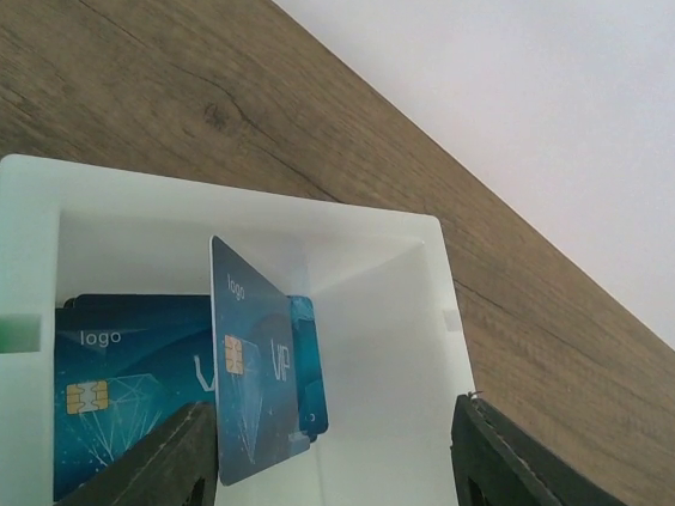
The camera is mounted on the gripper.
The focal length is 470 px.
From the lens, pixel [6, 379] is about 7.9 cm away.
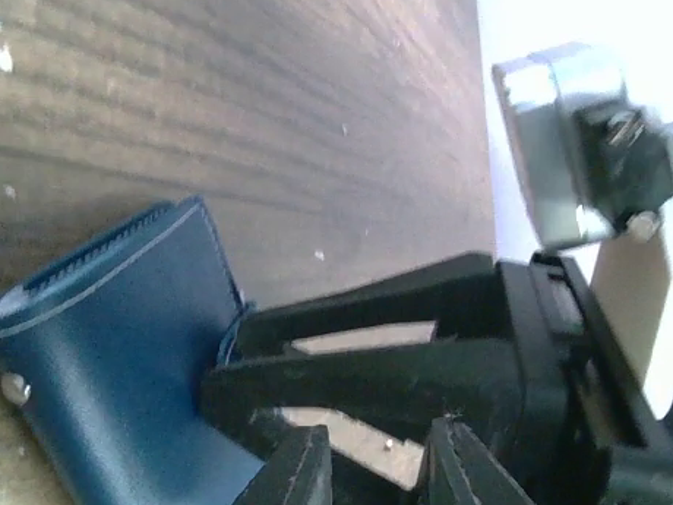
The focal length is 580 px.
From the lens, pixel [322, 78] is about 29.0 cm away.
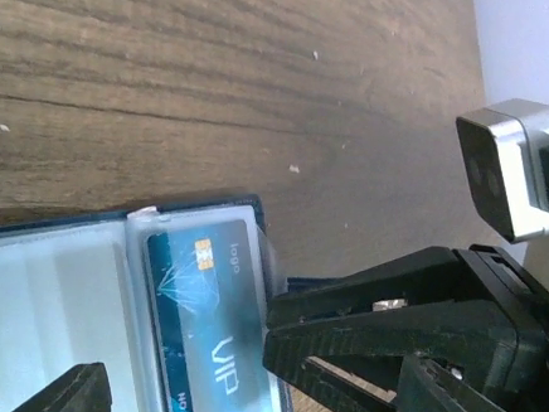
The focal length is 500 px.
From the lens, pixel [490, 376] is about 15.5 cm away.
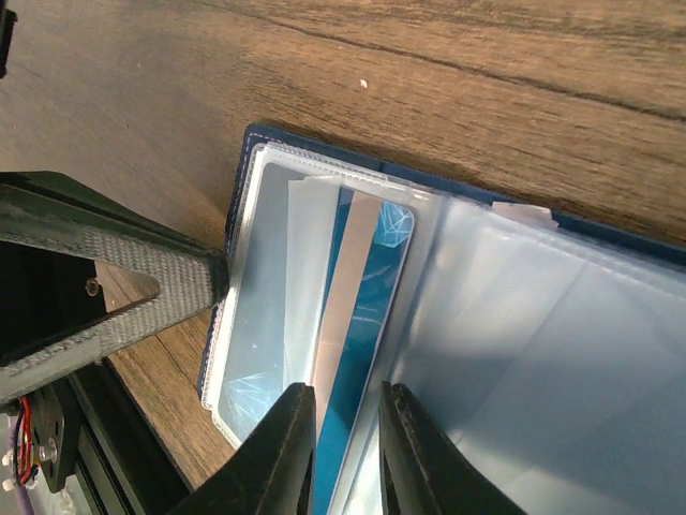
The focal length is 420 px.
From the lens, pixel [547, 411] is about 7.5 cm away.
